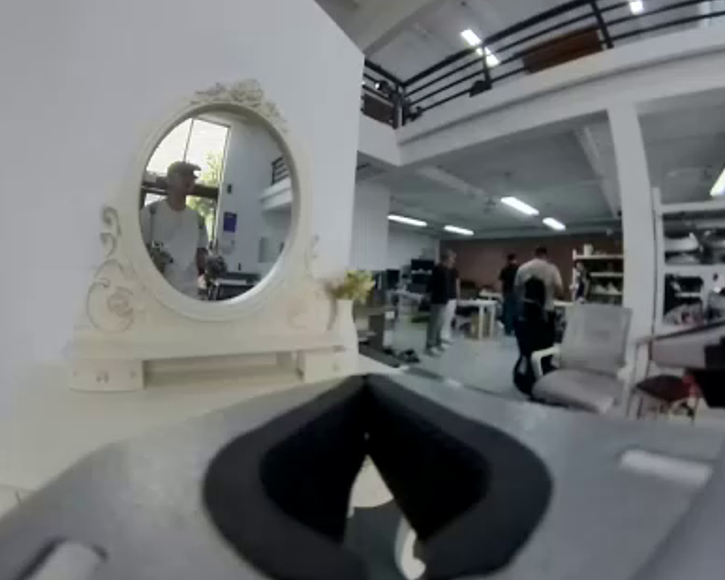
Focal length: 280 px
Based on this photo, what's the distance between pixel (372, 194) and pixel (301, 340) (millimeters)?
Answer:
~4494 mm.
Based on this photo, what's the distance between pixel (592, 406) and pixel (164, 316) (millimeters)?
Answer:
~2261 mm.
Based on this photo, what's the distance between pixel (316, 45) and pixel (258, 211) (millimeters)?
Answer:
~751 mm.
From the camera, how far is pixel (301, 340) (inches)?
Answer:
~37.4 in.
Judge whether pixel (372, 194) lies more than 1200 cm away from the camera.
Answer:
No.
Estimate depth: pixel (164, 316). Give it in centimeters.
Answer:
~73.0 cm.
